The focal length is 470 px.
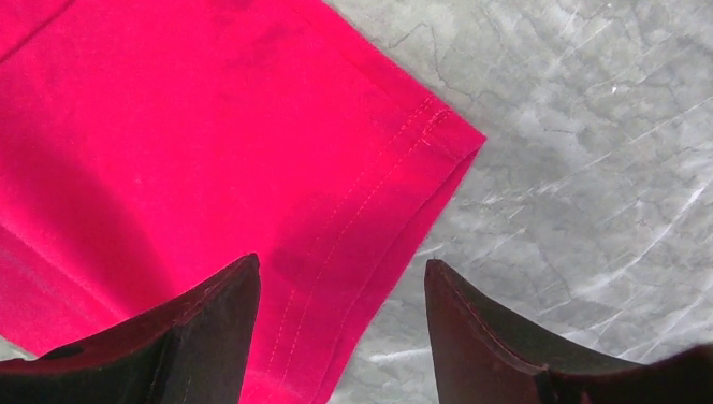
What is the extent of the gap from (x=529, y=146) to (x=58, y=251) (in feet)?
0.521

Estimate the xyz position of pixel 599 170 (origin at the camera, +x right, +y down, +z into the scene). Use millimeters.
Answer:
(79, -10, 151)

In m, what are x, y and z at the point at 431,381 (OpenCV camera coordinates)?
(0.031, 0.075, 0.192)

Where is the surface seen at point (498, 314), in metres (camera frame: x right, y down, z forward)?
(0.029, 0.023, 0.095)

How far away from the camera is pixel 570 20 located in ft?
0.430

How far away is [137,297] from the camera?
164mm

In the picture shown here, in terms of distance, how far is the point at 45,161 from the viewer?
145 mm

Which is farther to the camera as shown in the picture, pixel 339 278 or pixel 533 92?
pixel 339 278

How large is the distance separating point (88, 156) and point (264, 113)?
0.192 feet

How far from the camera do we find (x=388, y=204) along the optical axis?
15.2 centimetres

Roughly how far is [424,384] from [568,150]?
109 millimetres

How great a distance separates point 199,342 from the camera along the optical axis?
9.4 cm

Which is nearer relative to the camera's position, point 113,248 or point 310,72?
point 310,72

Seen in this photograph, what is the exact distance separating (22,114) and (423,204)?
0.127 m

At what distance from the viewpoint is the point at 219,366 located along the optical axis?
0.107m

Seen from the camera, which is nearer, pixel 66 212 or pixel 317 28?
pixel 317 28

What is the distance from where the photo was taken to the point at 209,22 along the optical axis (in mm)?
127

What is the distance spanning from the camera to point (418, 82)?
0.452ft

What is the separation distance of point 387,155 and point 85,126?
9.3 cm

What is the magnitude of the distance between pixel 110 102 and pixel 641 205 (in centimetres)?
17.3

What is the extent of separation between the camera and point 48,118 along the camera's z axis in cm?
14.1
